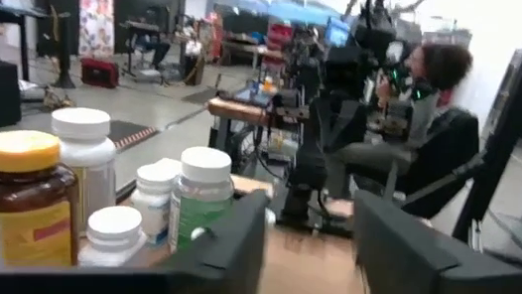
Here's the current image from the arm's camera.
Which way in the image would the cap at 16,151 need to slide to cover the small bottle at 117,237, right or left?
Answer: right
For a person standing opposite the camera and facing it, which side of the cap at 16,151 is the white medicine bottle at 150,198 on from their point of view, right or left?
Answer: left
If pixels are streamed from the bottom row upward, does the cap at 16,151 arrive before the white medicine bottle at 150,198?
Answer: no
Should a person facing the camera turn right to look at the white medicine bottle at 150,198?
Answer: yes
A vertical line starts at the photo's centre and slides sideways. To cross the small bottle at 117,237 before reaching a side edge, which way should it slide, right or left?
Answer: left
